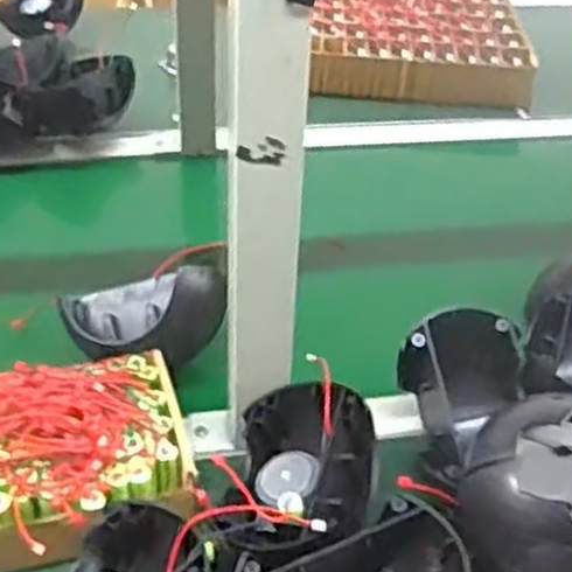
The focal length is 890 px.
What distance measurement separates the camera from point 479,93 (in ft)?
3.725

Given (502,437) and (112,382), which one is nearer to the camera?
(502,437)

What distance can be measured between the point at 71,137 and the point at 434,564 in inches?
26.43

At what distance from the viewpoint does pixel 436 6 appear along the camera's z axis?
1260 millimetres

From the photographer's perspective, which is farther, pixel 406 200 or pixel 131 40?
pixel 406 200

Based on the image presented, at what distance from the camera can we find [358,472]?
590mm

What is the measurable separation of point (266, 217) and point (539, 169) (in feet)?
2.324

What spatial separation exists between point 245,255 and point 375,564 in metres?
0.213

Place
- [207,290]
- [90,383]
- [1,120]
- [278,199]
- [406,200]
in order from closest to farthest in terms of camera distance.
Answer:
[278,199] < [90,383] < [207,290] < [1,120] < [406,200]

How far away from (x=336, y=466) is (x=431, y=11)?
2.802ft

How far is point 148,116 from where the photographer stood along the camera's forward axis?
3.526ft

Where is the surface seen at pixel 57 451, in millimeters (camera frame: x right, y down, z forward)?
(-148, 107, 577)

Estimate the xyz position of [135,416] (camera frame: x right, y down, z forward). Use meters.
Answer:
(-0.101, 0.088, 0.601)

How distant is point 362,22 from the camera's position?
1203 millimetres

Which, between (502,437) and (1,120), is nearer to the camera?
(502,437)

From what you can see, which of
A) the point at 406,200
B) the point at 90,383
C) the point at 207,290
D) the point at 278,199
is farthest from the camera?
the point at 406,200

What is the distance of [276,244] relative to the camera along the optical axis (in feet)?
1.829

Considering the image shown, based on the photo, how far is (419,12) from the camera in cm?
124.0

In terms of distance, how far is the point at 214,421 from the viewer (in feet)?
2.251

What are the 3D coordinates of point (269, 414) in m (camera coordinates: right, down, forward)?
(-0.012, 0.090, 0.621)

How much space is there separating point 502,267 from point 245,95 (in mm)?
460

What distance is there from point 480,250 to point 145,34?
485 mm

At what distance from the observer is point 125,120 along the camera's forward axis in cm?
106.8
